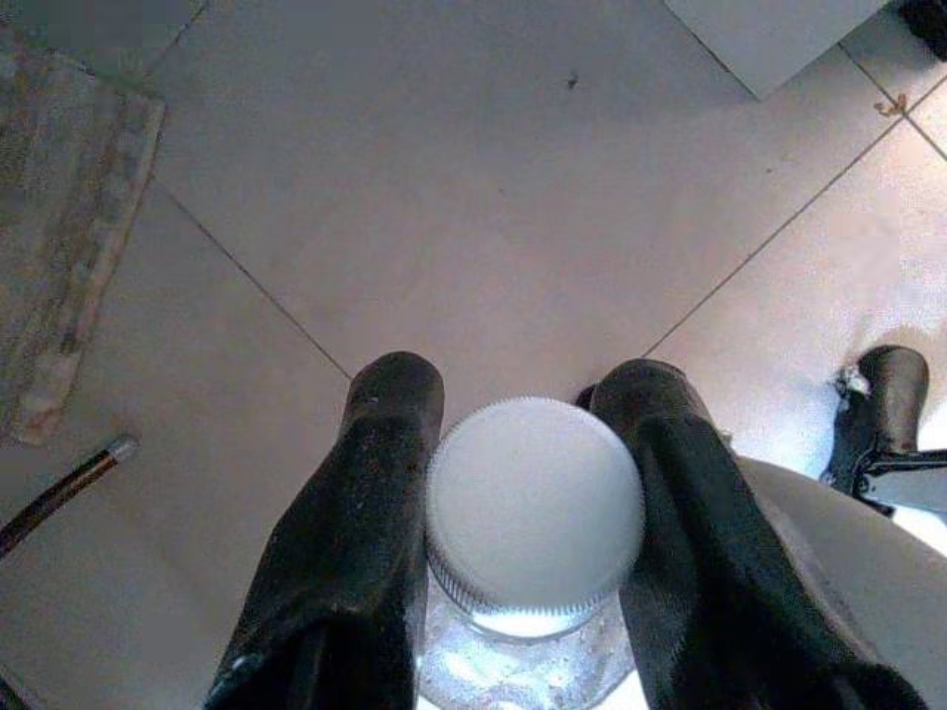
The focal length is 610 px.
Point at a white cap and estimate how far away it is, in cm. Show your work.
Location: (534, 487)
Edges: (534, 398), (534, 636)
Span in the image = 636 − 398 = 238 px
Real span ≈ 2.9 cm
Distance from the camera = focal length × real span ÷ span in the image = 610 × 2.9 ÷ 238 = 7.4 cm
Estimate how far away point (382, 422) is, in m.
0.075
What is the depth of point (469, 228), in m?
0.627
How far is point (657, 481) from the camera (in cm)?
7.1
